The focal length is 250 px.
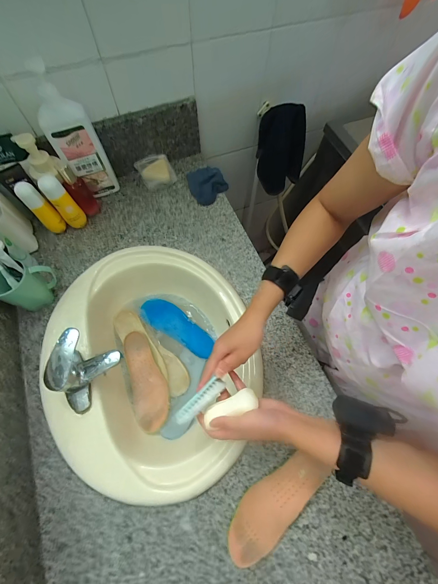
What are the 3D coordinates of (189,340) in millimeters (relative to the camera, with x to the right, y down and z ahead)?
(-74, 125, 640)

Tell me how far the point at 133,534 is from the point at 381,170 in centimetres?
64.2

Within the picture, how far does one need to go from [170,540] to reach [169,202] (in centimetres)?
71.8

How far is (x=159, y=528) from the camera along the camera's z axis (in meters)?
0.433

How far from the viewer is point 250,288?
0.611 m

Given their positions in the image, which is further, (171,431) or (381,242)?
(171,431)

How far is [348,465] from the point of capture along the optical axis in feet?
1.024

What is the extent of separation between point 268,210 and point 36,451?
1128 millimetres

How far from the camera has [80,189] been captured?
612 millimetres

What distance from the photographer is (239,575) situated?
15.96 inches

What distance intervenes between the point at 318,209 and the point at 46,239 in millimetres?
655

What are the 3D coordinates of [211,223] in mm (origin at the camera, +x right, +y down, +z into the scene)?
(-20, -184, 673)

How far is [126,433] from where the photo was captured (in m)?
0.509

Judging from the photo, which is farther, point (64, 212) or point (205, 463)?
point (64, 212)

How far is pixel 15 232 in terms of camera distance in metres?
0.580

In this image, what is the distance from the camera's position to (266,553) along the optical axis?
1.358 feet

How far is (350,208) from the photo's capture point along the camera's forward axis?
0.376m

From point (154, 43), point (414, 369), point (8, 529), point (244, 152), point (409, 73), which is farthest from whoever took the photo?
point (244, 152)

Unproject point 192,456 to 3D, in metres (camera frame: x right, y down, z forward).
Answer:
(-0.049, 0.307, 0.469)

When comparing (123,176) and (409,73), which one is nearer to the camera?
(409,73)

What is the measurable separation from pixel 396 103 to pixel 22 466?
29.16 inches

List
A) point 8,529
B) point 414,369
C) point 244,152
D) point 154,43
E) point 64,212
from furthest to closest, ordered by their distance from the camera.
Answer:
1. point 244,152
2. point 64,212
3. point 154,43
4. point 8,529
5. point 414,369

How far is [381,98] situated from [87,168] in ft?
2.028
